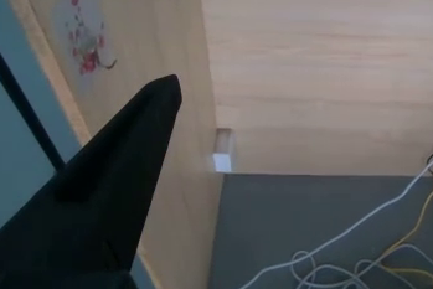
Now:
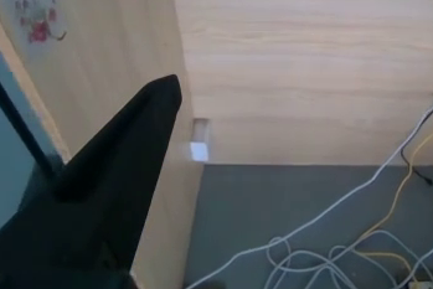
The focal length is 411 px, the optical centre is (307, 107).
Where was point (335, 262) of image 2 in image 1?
[361, 277]
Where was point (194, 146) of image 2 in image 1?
[216, 157]
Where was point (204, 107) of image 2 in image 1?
[227, 117]
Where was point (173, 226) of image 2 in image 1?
[199, 243]
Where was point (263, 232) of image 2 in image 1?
[287, 246]
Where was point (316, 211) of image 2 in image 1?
[341, 224]
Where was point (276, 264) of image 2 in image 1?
[300, 279]
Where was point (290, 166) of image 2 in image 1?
[313, 178]
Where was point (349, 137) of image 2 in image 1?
[374, 148]
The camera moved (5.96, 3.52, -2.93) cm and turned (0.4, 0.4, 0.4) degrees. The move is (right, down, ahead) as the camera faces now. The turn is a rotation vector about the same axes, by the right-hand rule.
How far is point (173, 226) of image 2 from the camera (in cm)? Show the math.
Same point in image 1: (199, 243)
Lens distortion: small
Corrected for the turn = (199, 243) rotated by (-0.4, -0.4, -0.4) degrees = (197, 247)
Parallax in x = 197 - 173 = 24 px
Pixels from centre = 197 - 307 = -110 px
Depth = (focal length * move right - pixels from centre * move ahead) / parallax = (411 * 5.96 - (-110) * (-2.93)) / 24 = (2449.56 - 322.3) / 24 = 2127.26 / 24 = 88.6 cm
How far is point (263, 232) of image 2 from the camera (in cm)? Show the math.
Same point in image 1: (287, 246)
Lens distortion: small
Corrected for the turn = (287, 246) rotated by (-0.4, -0.4, -0.4) degrees = (285, 249)
Parallax in x = 285 - 263 = 22 px
Pixels from centre = 285 - 307 = -22 px
Depth = (focal length * move right - pixels from centre * move ahead) / parallax = (411 * 5.96 - (-22) * (-2.93)) / 22 = (2449.56 - 64.46) / 22 = 2385.1 / 22 = 108.4 cm
